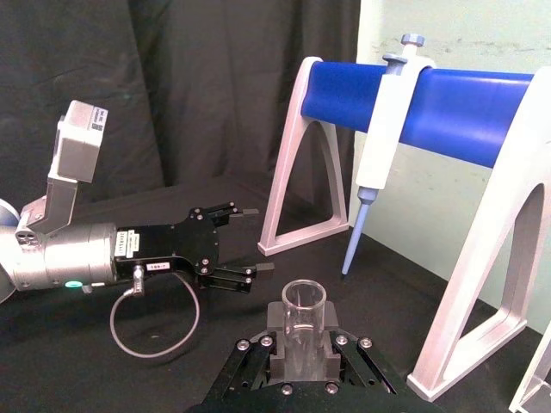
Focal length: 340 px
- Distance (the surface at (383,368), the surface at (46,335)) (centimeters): 39.8
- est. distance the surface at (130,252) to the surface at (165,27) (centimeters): 50.5
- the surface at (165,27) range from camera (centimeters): 63.6
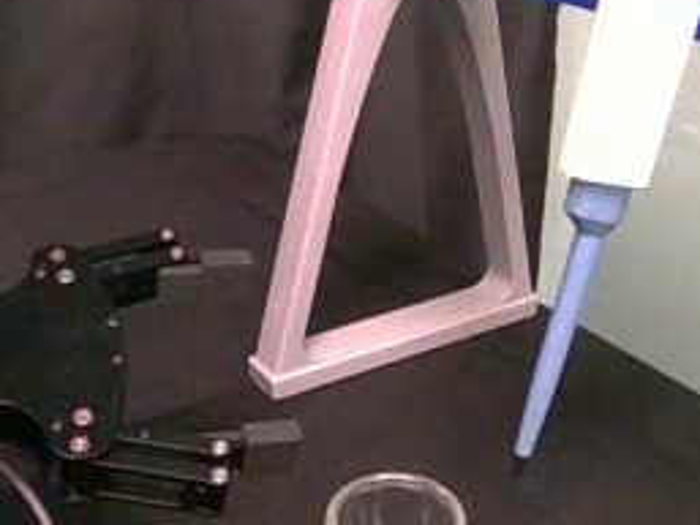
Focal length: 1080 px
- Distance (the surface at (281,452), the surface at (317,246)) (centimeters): 16.6
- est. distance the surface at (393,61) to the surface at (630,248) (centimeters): 26.5
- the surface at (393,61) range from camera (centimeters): 86.8
